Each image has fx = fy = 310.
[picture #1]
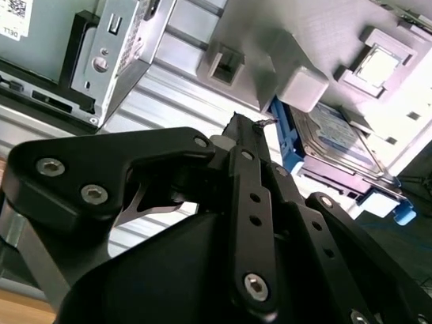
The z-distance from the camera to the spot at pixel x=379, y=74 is 33.2 cm.
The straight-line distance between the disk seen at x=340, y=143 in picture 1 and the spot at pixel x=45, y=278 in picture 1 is 26.0 cm.
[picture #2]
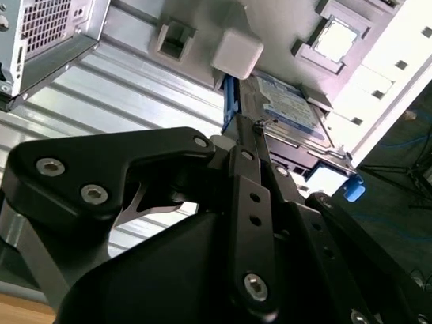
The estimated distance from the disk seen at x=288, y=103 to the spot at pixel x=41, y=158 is 24.9 cm.
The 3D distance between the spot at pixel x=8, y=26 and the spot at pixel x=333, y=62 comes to 28.9 cm.
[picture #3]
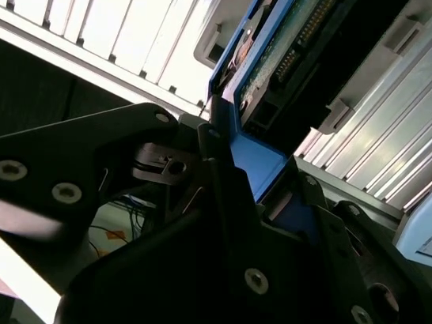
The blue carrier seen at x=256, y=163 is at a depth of 13.2 cm.
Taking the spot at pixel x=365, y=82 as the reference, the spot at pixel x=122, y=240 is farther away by 110.7 cm.
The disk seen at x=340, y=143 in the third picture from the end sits 27.9 cm from the camera.
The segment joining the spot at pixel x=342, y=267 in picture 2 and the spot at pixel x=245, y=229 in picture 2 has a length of 2.7 cm.
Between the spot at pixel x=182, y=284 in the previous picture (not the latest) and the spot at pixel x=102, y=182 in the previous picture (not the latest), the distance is 3.2 cm.
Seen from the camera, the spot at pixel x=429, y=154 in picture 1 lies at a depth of 131.0 cm.
